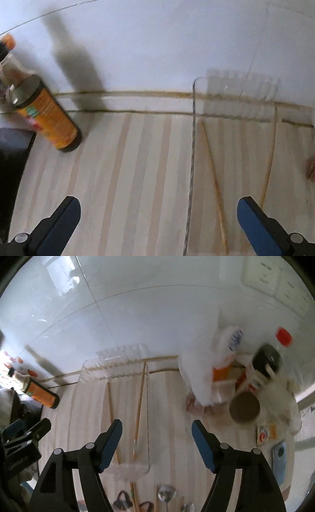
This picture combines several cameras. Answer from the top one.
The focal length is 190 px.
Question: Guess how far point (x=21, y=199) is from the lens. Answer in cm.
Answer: 30.4

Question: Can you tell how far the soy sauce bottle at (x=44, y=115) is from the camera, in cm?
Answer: 25.7

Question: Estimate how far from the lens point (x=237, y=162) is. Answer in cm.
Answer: 31.3

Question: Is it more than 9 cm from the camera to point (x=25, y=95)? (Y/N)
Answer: Y

